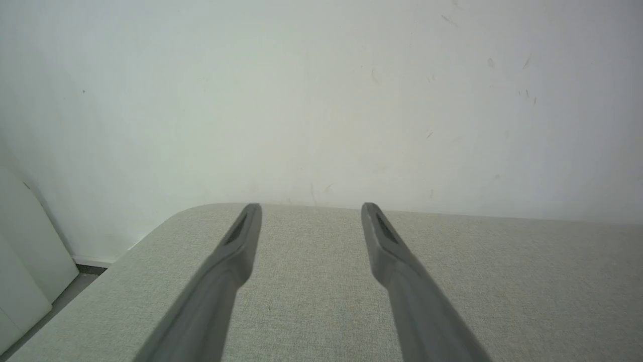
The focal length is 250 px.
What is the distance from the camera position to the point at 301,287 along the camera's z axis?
276mm

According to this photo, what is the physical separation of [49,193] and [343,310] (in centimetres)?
98.3

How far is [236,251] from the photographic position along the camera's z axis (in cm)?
7.7

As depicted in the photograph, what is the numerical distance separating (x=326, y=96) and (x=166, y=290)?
406mm

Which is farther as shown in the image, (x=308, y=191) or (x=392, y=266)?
(x=308, y=191)

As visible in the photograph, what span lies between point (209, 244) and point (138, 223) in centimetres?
52.4

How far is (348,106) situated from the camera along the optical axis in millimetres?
496

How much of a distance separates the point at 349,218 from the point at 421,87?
27.9 centimetres

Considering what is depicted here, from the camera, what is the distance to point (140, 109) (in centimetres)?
55.5

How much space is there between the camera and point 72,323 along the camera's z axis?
25.1cm

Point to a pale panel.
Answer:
(24, 261)

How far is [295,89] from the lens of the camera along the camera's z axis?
0.493 meters

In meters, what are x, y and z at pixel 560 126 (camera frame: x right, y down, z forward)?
(0.468, -0.092, 0.458)

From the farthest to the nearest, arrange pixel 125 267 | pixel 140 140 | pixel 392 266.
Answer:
pixel 140 140 → pixel 125 267 → pixel 392 266

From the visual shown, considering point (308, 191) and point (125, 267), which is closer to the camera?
point (125, 267)

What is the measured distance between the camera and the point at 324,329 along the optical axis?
8.99 inches

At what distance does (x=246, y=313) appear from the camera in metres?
0.247

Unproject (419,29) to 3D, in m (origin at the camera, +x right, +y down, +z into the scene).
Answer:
(0.172, -0.247, 0.416)
